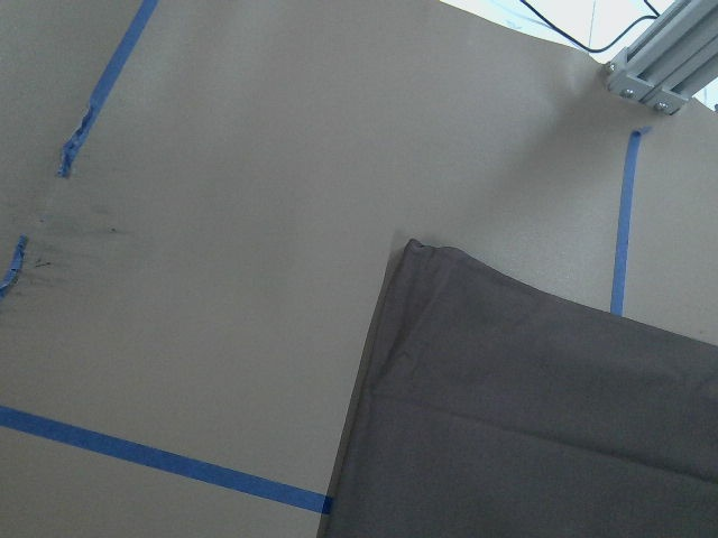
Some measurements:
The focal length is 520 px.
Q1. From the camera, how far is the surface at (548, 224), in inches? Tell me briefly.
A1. The depth of the surface at (548, 224) is 15.7 inches.

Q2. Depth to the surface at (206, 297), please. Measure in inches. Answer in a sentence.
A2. The surface at (206, 297) appears at a camera distance of 13.0 inches.

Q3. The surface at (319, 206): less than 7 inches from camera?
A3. No.

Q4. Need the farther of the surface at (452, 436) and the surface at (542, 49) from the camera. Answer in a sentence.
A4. Between the surface at (452, 436) and the surface at (542, 49), the object deeper in the scene is the surface at (542, 49).

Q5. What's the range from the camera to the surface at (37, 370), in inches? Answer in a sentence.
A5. The camera is separated from the surface at (37, 370) by 11.7 inches.

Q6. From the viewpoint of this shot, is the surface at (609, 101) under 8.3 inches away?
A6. No.

